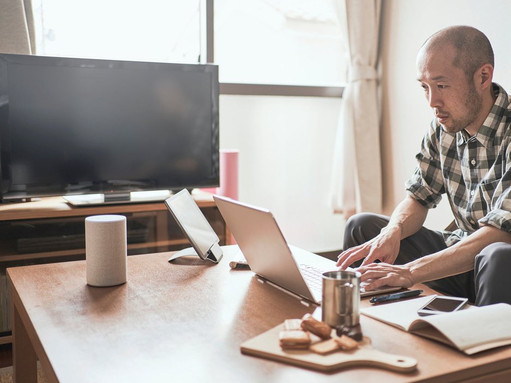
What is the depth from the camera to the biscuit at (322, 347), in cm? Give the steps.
Opposite edges: (311, 351), (338, 343)
Real span across the line of sight: about 4.4 cm
Apparent span = sqrt((338 - 311)^2 + (351 - 343)^2) = 28 px
Focal length: about 580 px
Depth = focal length * real span / apparent span = 580 * 4.4 / 28 = 91.1 cm
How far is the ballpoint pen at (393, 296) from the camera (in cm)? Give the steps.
Opposite edges: (369, 301), (423, 291)
Real span across the line of sight: about 11.5 cm
Apparent span = sqrt((423 - 369)^2 + (301 - 291)^2) = 55 px
Depth = focal length * real span / apparent span = 580 * 11.5 / 55 = 121.3 cm
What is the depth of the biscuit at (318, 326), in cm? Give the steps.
Opposite edges: (301, 318), (331, 337)
Real span across the line of sight: about 5.7 cm
Apparent span = sqrt((331 - 301)^2 + (337 - 318)^2) = 36 px
Depth = focal length * real span / apparent span = 580 * 5.7 / 36 = 91.8 cm
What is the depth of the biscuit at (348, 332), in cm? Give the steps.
Opposite edges: (336, 334), (362, 332)
Real span across the line of sight: about 4.3 cm
Apparent span = sqrt((362 - 336)^2 + (334 - 332)^2) = 26 px
Depth = focal length * real span / apparent span = 580 * 4.3 / 26 = 95.9 cm
